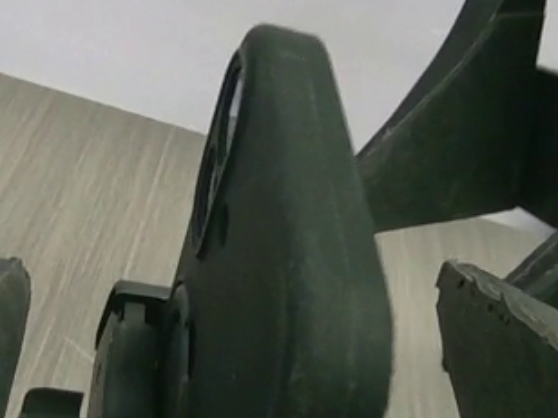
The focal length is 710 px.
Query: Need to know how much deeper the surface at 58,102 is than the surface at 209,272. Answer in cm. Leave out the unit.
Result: 44.0
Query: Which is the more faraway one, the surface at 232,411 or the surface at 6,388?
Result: surface at 6,388
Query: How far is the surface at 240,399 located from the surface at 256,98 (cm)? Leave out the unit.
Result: 4.1
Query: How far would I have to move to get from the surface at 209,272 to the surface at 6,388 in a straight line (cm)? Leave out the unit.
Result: 5.0
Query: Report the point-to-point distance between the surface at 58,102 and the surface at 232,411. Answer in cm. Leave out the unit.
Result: 50.9
